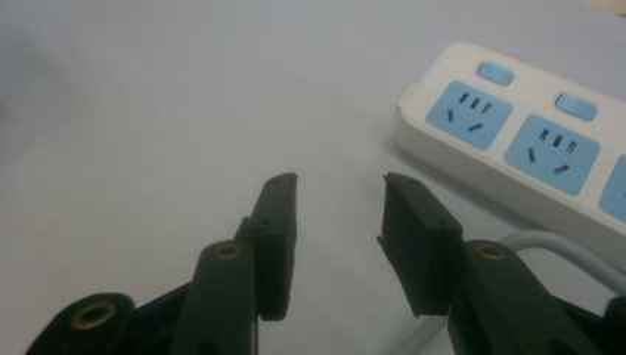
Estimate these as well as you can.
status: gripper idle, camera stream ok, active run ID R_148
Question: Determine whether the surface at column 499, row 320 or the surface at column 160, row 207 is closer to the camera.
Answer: The surface at column 499, row 320

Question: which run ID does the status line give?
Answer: The active run ID is R_148.

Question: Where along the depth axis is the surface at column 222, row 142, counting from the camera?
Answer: 21.0 cm

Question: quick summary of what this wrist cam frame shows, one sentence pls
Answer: Two black gripper fingers are over a pale surface, with a white and blue power strip and a light-coloured cable at the right.

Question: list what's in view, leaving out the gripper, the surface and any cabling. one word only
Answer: Powerstrip

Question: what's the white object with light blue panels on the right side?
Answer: It's a power strip.

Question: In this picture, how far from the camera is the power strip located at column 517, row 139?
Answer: 15.8 cm

